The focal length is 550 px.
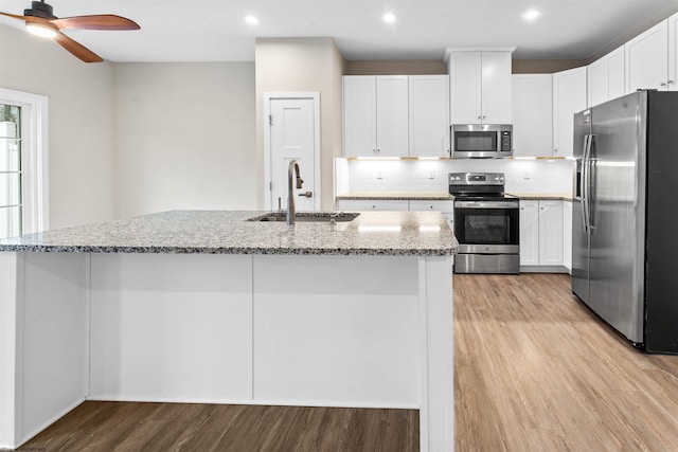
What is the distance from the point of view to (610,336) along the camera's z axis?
12.5 ft

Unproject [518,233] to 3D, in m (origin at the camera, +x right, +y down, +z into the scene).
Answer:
(1.95, 0.08, 6.04)

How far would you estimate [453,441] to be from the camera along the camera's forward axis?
207cm

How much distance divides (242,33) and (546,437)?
14.6 ft

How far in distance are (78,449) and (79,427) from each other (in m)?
0.20

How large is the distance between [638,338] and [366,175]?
12.7 feet

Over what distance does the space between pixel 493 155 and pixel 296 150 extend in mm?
2221

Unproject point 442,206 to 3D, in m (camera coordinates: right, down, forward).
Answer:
(1.13, -0.21, 6.09)

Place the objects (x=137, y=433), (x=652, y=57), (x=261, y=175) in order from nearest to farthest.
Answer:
(x=137, y=433) < (x=652, y=57) < (x=261, y=175)

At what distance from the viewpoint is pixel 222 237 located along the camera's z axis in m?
2.30

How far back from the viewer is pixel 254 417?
2.46 meters

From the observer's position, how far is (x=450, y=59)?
614 centimetres

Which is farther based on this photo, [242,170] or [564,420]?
[242,170]

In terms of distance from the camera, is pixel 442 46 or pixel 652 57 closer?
pixel 652 57

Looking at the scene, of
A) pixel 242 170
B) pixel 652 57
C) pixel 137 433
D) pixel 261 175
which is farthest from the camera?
pixel 242 170

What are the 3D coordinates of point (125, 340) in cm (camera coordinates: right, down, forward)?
(-99, 53, 258)

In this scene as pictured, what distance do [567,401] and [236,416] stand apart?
5.18 ft

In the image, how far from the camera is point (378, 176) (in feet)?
22.2

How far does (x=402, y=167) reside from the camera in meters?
6.72

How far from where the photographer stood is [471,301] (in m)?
4.83

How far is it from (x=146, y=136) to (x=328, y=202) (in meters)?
2.61

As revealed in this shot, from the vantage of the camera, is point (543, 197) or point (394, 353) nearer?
point (394, 353)

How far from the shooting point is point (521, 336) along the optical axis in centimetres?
380
